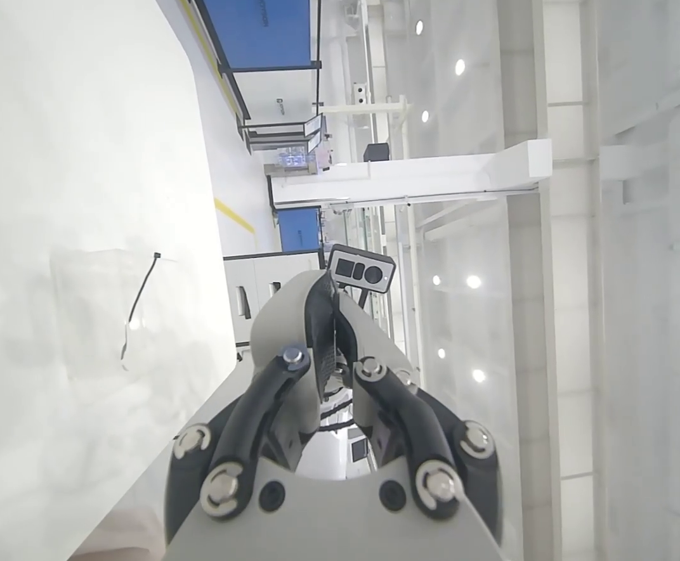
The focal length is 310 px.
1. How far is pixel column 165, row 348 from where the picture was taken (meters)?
0.337 m.
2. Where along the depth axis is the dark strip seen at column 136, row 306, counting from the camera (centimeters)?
29.0 cm.
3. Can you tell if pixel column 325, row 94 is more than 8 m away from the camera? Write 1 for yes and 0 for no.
0
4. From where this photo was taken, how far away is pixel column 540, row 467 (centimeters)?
308.6 cm.
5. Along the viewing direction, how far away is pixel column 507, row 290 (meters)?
3.276 m.
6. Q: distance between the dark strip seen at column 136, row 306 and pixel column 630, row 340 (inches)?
133.4 in.
